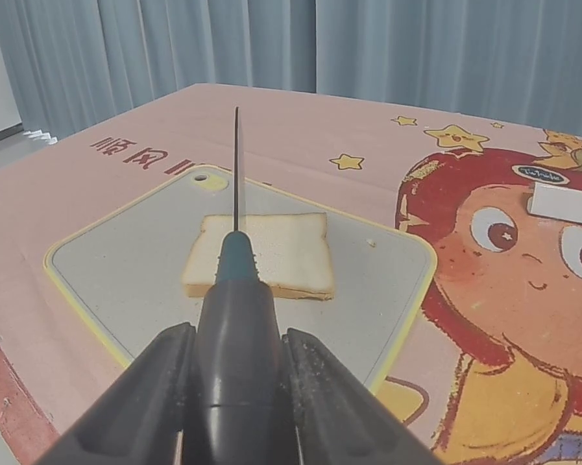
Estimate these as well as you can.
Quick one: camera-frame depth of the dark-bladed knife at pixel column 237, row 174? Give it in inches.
13.7 inches.
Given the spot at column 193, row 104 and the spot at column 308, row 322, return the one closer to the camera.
The spot at column 308, row 322.
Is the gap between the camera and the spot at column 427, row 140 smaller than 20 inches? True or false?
True.
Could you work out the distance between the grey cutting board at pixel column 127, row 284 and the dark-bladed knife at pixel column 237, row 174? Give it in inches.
6.6 inches.
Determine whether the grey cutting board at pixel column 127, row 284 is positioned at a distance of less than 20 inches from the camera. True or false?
True.
